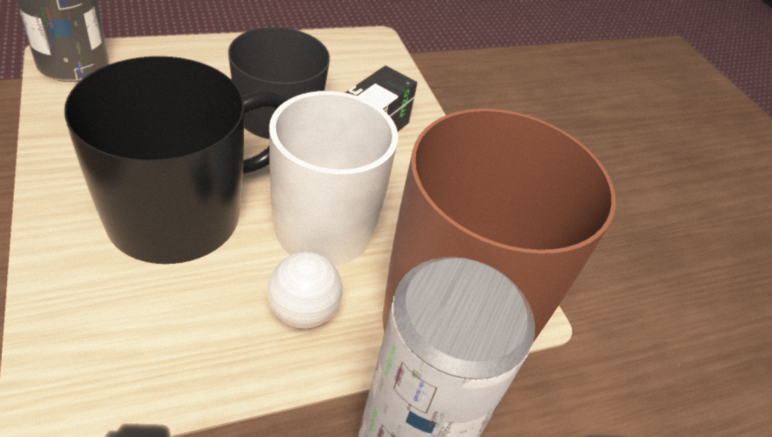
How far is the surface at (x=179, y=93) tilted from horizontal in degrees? 88 degrees.
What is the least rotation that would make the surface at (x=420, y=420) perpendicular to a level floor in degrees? 0 degrees.
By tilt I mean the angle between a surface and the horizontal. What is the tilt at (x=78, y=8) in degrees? 90 degrees.
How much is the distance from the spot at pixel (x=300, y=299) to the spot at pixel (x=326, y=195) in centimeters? 6 cm.
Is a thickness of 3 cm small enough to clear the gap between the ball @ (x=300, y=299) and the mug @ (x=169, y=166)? Yes.
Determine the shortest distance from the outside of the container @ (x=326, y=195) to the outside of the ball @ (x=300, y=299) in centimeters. 1 cm.
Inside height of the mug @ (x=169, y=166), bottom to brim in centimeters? 8 cm.
